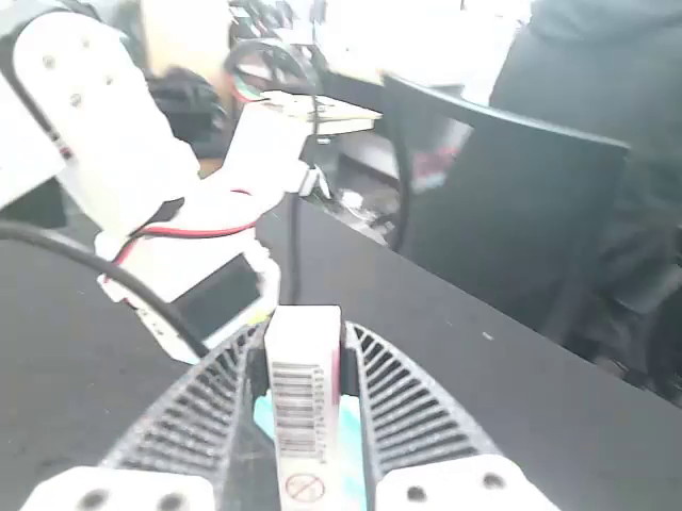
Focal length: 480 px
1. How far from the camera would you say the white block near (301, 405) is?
124 millimeters
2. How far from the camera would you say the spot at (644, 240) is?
721 millimeters
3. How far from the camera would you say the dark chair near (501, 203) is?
740 millimeters
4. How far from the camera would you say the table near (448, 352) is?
450 millimeters
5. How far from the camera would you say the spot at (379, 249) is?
596 millimeters
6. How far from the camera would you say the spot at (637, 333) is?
814 millimeters
